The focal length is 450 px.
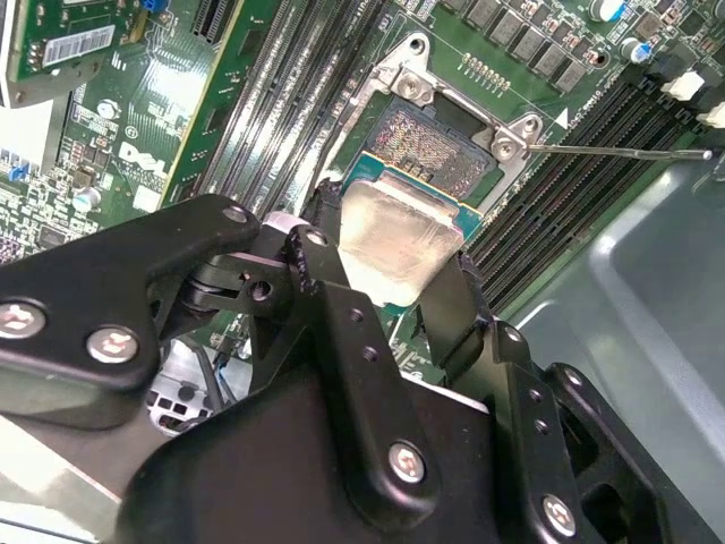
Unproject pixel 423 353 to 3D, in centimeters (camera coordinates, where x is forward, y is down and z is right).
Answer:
(25.5, 4.7, 3.6)

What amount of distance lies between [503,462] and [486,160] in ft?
0.446

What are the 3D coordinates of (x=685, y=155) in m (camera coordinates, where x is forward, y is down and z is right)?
(0.181, -0.046, 0.132)

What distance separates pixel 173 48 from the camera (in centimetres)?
16.6

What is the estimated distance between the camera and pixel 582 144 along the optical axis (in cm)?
18.3

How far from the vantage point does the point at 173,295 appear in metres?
0.090

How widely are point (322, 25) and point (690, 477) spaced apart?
0.190 metres

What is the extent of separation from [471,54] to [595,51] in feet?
0.148

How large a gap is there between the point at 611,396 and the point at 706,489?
0.043 metres

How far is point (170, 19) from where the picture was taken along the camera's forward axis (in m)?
0.160

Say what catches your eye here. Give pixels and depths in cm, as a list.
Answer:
- cpu (398, 238): 14.7 cm

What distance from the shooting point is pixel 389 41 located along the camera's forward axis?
0.163 meters

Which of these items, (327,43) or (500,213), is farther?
(500,213)

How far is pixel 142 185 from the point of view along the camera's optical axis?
198mm

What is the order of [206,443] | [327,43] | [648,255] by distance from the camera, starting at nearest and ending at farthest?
1. [206,443]
2. [327,43]
3. [648,255]

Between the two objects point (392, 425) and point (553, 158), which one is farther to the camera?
point (553, 158)

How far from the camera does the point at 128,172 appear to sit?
0.195 meters

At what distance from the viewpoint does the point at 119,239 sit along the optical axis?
0.078 meters
